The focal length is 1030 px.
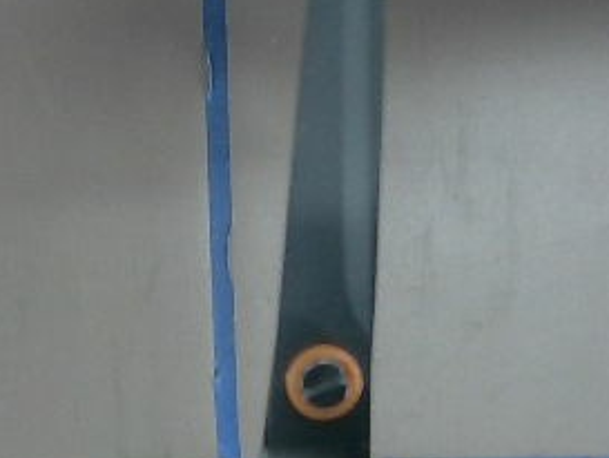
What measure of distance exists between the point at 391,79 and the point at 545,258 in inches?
4.15

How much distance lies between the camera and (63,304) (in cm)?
45.6

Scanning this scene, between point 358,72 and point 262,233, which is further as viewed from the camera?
point 262,233

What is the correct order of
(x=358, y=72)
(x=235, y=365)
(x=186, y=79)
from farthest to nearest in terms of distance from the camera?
(x=235, y=365)
(x=186, y=79)
(x=358, y=72)

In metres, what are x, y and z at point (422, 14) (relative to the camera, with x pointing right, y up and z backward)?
(0.049, 0.089, -0.435)

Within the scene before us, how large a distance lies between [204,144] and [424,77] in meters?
0.098

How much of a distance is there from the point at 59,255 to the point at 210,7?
0.416 ft

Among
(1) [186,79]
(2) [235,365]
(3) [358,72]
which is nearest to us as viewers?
(3) [358,72]

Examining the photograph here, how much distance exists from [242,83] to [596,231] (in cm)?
16.8

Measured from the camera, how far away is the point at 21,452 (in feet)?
1.546

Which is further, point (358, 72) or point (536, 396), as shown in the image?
point (536, 396)

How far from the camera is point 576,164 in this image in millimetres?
454

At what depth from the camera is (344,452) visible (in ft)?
0.476

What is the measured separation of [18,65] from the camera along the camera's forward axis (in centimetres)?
43.0

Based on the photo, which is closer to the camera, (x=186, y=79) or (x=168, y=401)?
(x=186, y=79)

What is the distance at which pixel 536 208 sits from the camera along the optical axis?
18.02 inches

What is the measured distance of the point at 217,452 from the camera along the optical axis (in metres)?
0.476

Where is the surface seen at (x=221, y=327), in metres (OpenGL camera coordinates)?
(-0.037, -0.044, -0.462)

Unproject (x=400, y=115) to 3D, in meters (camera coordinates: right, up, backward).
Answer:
(0.041, 0.049, -0.445)

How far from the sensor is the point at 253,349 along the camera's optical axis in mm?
465

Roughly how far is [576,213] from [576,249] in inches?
0.63

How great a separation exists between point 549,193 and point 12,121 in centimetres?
23.4

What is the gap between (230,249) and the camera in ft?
1.488
